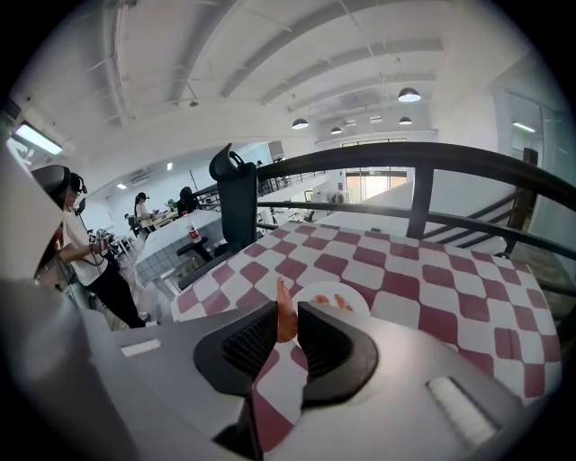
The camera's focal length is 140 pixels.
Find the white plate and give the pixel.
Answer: 334,287
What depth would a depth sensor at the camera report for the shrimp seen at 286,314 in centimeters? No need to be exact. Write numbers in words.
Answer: Ten centimetres.
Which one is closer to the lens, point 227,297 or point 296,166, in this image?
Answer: Point 227,297.
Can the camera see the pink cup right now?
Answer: No.
